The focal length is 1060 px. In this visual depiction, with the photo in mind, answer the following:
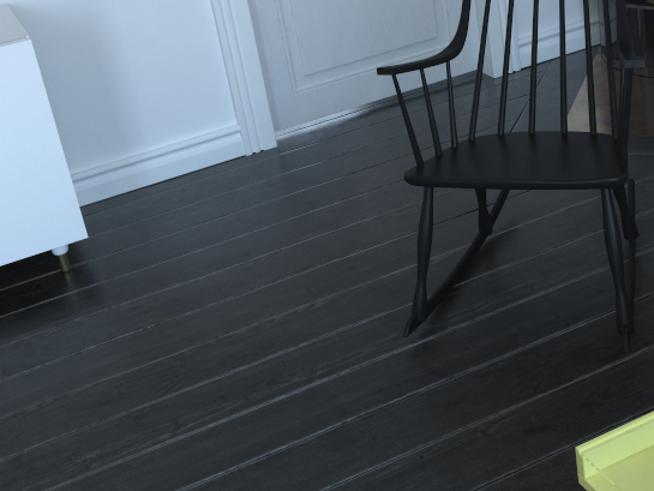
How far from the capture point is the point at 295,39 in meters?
3.81

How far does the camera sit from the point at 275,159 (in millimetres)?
3739

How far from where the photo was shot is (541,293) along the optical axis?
2.66 meters

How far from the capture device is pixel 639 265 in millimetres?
2687

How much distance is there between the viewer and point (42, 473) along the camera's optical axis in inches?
93.4

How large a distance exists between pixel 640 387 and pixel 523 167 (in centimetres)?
55

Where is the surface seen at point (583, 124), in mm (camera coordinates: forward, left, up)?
(3541, -872, 411)

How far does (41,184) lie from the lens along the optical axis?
9.89 ft

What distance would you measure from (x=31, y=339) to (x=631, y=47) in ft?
5.69

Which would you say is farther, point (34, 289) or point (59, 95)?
point (59, 95)

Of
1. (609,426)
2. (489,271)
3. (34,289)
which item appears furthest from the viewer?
(34,289)

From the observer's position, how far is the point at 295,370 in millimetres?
2548

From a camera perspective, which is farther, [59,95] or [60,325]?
[59,95]

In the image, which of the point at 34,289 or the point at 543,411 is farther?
the point at 34,289

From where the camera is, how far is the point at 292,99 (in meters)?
3.89

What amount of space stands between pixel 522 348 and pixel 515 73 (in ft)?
6.24

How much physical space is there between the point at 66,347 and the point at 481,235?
115cm

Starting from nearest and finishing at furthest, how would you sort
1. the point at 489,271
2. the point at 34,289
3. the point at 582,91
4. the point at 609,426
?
1. the point at 609,426
2. the point at 489,271
3. the point at 34,289
4. the point at 582,91

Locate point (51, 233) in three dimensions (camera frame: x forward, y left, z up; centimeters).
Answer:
(308, 80, 4)

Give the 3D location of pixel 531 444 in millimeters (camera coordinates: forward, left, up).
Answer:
(2163, -412, -400)

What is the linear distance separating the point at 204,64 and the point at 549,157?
157 cm

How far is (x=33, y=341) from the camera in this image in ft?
9.48

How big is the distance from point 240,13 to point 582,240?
147 centimetres
